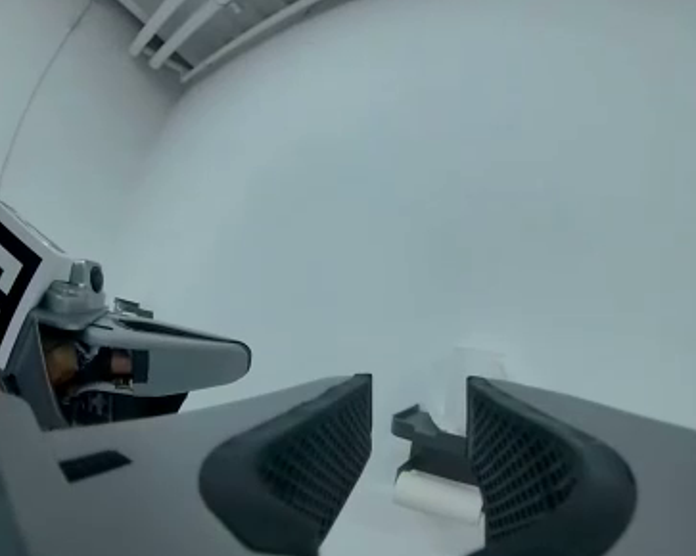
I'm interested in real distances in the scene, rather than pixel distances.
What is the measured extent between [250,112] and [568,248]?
1144mm

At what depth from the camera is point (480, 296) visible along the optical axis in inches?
15.87

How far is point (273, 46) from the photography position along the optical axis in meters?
1.155

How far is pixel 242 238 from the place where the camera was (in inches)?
31.33

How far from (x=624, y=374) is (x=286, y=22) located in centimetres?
179.0

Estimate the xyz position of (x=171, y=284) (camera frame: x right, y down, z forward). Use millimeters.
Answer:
(-606, 35, 985)

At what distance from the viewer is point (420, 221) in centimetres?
48.9

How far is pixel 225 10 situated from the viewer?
1.214 metres

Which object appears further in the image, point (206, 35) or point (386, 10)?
point (206, 35)

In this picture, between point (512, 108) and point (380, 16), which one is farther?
point (380, 16)

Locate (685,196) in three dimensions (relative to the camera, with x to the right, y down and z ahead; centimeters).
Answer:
(49.5, -10.6, 23.4)

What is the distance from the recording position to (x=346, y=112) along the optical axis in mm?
698

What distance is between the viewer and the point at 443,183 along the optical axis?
1.577 feet

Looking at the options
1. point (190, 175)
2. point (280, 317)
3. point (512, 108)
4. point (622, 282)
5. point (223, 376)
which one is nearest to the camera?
point (223, 376)

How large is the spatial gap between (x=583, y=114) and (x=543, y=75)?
0.452 feet

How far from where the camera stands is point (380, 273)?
511mm

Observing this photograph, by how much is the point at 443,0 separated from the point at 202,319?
3.930ft
